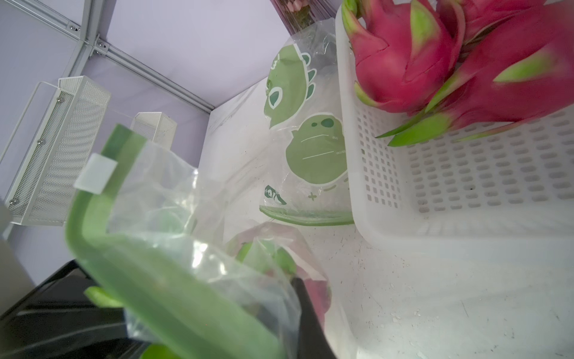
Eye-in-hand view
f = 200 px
Comparing the empty printed bag at (310, 148) and point (447, 55), the more distant object is the empty printed bag at (310, 148).
The distance from the camera to the white basket at (466, 186) comes out to 24 cm.
Looking at point (137, 19) and point (431, 167), the one further back is point (137, 19).
A string stretched from the empty printed bag at (310, 148) to the white basket at (466, 186) would measure 19 cm.
A string stretched from point (137, 19) to point (510, 182) would measure 80 cm.
Measured in 3D, the distance from point (455, 126) to point (408, 167) is 7 cm.
Relative to the camera, point (510, 182) sits at a depth of 21 cm.
